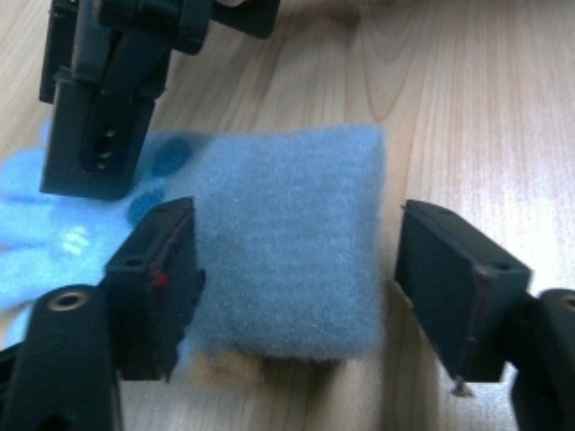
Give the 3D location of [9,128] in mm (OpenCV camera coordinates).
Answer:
(-130, -41, 172)

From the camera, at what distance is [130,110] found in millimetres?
96

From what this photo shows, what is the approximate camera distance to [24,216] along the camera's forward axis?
0.120 m

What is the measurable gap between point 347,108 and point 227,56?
0.064 meters

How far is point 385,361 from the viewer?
0.102 m

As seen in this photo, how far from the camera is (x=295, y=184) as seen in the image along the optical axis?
0.092 m

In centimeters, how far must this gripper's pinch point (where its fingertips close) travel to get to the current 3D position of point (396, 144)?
5.1

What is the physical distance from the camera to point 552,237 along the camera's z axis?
11.3cm

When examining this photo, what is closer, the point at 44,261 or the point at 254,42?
the point at 44,261

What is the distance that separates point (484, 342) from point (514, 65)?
0.117 m

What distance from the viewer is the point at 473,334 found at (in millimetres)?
70

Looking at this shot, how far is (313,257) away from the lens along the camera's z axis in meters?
0.085

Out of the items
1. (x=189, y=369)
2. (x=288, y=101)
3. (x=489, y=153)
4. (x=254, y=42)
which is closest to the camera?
(x=189, y=369)

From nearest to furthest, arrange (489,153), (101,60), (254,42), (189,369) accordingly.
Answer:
1. (101,60)
2. (189,369)
3. (489,153)
4. (254,42)

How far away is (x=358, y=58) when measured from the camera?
0.160 m

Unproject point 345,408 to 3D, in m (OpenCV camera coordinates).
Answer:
(0.014, 0.048, 0.098)

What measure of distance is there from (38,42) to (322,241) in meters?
0.214

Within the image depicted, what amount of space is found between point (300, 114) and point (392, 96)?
0.034 meters

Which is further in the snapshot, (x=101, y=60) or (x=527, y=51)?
(x=527, y=51)

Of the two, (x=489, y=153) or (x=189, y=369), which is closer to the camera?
(x=189, y=369)

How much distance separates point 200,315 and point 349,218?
39 millimetres

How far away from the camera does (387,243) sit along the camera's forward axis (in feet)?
0.373

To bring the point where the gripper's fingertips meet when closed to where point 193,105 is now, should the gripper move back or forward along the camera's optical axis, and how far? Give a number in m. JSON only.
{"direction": "forward", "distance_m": 0.048}

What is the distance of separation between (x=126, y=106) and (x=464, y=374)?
0.311 ft

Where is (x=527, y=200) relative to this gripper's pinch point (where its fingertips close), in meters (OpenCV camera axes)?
(0.068, -0.011, 0.006)

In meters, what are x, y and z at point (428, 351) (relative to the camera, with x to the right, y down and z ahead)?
(0.036, 0.035, 0.102)

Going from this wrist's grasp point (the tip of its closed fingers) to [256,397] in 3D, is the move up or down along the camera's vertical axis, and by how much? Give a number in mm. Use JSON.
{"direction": "down", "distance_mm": 42}
